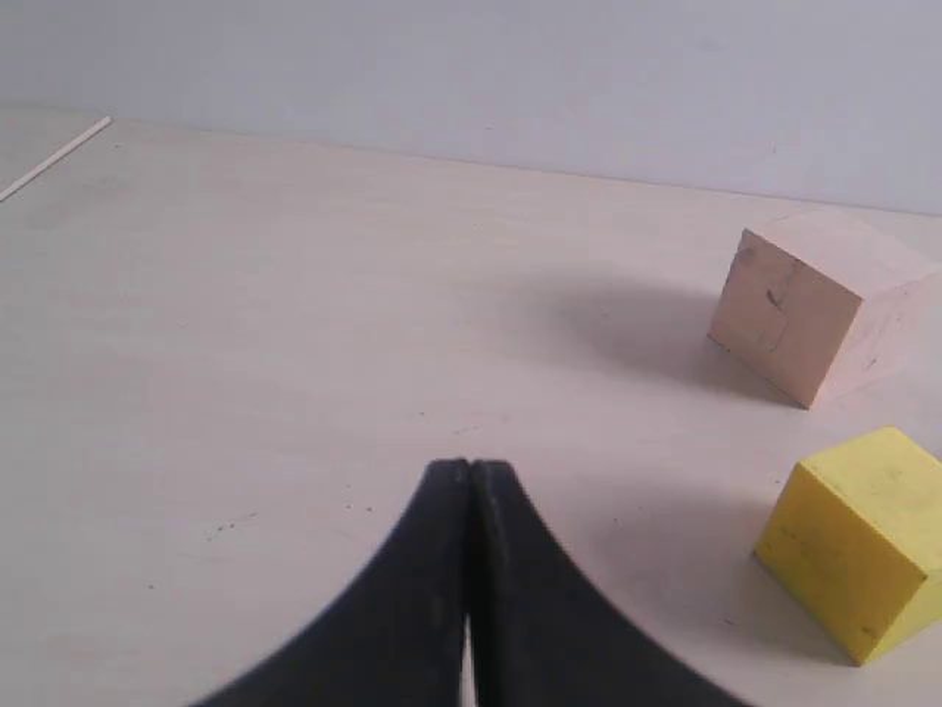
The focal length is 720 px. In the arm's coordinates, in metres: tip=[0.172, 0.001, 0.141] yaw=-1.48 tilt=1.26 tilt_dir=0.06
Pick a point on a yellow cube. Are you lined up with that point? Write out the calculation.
Yellow cube: at (863, 538)
Going straight down, the gripper lands: below the picture
Offset right in the picture ≈ 0.155 m
Offset up in the picture ≈ 0.087 m
Picture right, in the arm's axes = (cos(yaw), sin(yaw)) = (cos(-1.48), sin(-1.48)) = (0.091, -0.996)
Picture up, in the arm's axes = (-sin(yaw), cos(yaw)) = (0.996, 0.091)
Move = offset right × picture right + offset up × picture up = 0.155 × (0.091, -0.996) + 0.087 × (0.996, 0.091) = (0.101, -0.146) m
New position = tip + move = (0.172, 0.001) + (0.101, -0.146) = (0.273, -0.145) m
Distance to move = √(0.101² + (-0.146)²) = 0.178 m
Lined up (within 0.02 m)? 0.178 ≥ 0.02, so no
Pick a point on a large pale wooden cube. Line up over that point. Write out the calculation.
Large pale wooden cube: at (817, 304)
Going straight down, the gripper lands: below the picture
Offset right in the picture ≈ 0.196 m
Offset up in the picture ≈ 0.237 m
Picture right, in the arm's axes = (cos(yaw), sin(yaw)) = (cos(-1.48), sin(-1.48)) = (0.091, -0.996)
Picture up, in the arm's axes = (-sin(yaw), cos(yaw)) = (0.996, 0.091)
Move = offset right × picture right + offset up × picture up = 0.196 × (0.091, -0.996) + 0.237 × (0.996, 0.091) = (0.254, -0.174) m
New position = tip + move = (0.172, 0.001) + (0.254, -0.174) = (0.426, -0.173) m
Distance to move = √(0.254² + (-0.174)²) = 0.308 m
Lined up already (within 0.02 m)? 0.308 ≥ 0.02, so no
